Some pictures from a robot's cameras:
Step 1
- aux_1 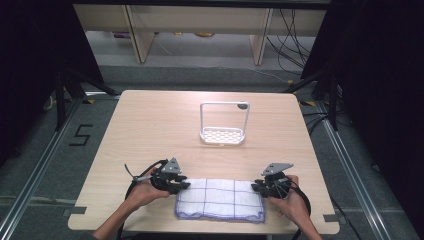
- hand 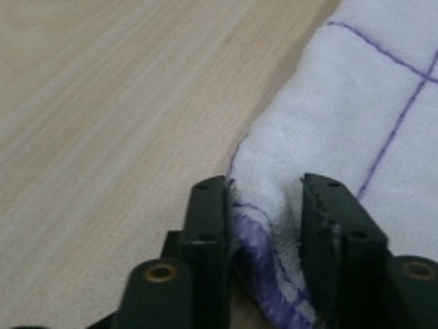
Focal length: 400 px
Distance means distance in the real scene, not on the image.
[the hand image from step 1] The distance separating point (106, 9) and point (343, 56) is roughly 3.5 in.
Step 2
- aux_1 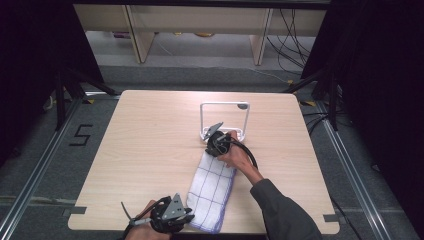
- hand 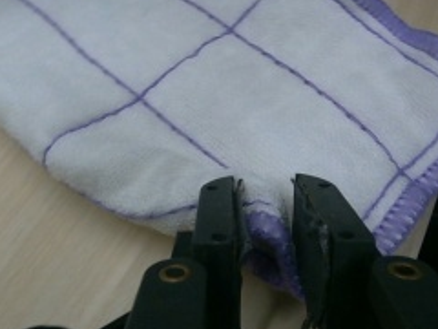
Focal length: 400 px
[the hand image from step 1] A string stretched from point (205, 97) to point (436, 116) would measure 2.9 in.
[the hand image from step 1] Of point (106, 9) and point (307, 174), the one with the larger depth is point (106, 9).
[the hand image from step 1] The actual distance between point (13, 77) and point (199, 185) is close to 3.3 in.
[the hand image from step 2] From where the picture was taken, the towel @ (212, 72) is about 5.6 in away.
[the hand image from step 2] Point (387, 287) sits 2.4 in from the camera.
